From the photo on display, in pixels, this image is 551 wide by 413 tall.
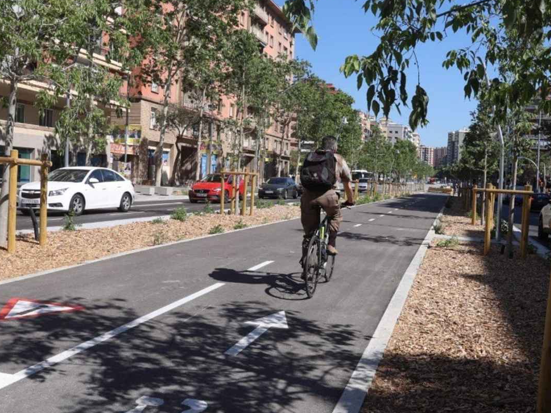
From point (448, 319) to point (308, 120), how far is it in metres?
56.4

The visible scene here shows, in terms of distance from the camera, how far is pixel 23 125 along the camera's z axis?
3636cm

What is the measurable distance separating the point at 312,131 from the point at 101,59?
3083cm

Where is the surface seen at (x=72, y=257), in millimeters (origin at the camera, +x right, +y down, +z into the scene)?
(-3093, 784, 9756)

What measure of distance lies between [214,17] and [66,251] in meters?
28.5

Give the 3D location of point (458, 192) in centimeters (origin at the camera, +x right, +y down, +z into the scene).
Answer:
(1729, -132, 5779)

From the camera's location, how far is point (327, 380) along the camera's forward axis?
4.66m

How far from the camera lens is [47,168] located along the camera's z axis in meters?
10.3

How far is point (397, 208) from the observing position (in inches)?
1374

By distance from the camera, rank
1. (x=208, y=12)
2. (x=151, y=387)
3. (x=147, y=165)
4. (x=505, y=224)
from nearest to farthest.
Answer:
(x=151, y=387) < (x=505, y=224) < (x=208, y=12) < (x=147, y=165)

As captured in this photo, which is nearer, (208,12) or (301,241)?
(301,241)

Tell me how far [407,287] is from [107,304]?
3922 millimetres

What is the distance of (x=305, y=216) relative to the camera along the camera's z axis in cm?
758

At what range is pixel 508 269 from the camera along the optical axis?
1047cm

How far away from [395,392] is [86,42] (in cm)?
830

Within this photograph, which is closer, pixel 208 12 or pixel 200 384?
pixel 200 384

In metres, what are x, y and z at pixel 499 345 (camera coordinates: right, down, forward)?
(2.05, 1.28, 5.61)

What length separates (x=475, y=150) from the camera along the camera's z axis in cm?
2949

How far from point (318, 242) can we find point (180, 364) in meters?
3.11

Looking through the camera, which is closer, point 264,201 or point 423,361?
point 423,361

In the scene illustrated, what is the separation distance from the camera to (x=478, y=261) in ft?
37.4

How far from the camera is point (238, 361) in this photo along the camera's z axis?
4997mm

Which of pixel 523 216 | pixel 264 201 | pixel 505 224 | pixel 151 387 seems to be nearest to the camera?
pixel 151 387
